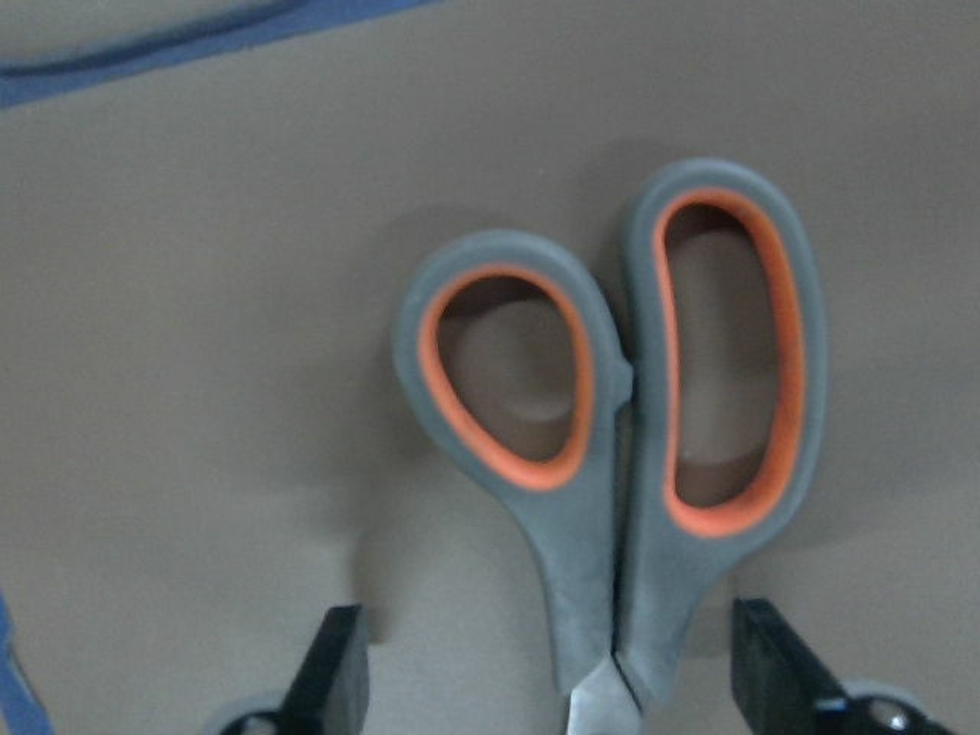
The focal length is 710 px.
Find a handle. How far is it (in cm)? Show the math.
Location: (682, 544)
Edges: (634, 428), (821, 431)
Size in the image = √((821 − 634)² + (431 − 428)²) = 187 px
Actual size ≈ 3.7 cm
Distance from the camera = focal length × actual size ÷ size in the image = 710 × 3.7 ÷ 187 = 14.0 cm
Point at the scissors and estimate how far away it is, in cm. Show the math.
Location: (620, 596)
Edges: (506, 506), (824, 354)
Size in the image = √((824 − 506)² + (506 − 354)²) = 352 px
Actual size ≈ 6.8 cm
Distance from the camera = focal length × actual size ÷ size in the image = 710 × 6.8 ÷ 352 = 13.7 cm
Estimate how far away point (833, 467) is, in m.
0.142
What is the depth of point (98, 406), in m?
0.143
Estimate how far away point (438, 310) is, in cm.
13.6
